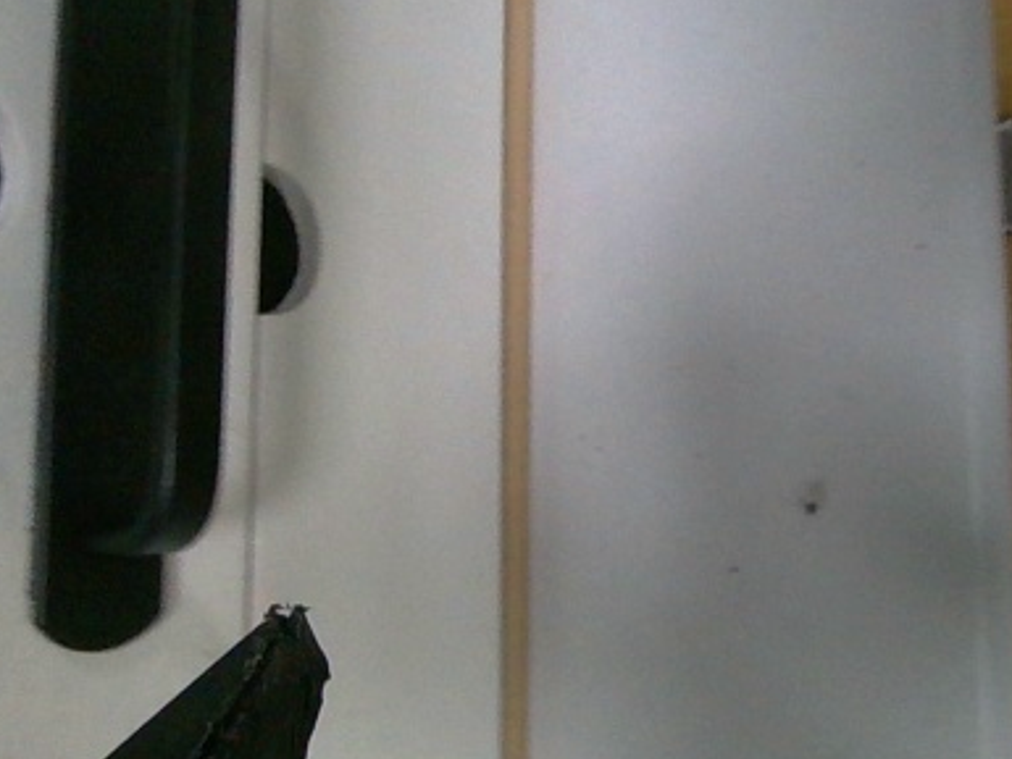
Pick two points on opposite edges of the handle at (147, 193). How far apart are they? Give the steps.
Real span ≈ 4.1 cm
Endpoints: (49, 189), (231, 198)
Span in the image = √((231 − 49)² + (198 − 189)²) = 182 px
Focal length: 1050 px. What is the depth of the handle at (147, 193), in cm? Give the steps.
Distance from the camera = focal length × real span / span in the image = 1050 × 4.1 / 182 = 23.7 cm
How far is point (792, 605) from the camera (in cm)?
31.7
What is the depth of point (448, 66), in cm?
34.5
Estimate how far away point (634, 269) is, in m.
0.357
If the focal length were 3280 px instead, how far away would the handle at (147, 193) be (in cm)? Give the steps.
Distance from the camera = focal length × real span / span in the image = 3280 × 4.1 / 182 = 73.9 cm
